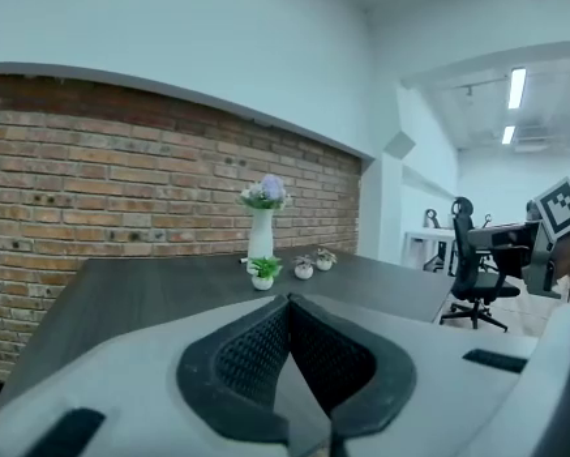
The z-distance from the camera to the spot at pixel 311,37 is 872 mm.
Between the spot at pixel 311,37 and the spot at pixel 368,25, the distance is 1120 mm.
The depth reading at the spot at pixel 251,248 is 694 mm.
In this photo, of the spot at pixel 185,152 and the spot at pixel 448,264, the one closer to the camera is the spot at pixel 185,152.
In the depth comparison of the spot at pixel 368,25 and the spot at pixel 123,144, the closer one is the spot at pixel 123,144.
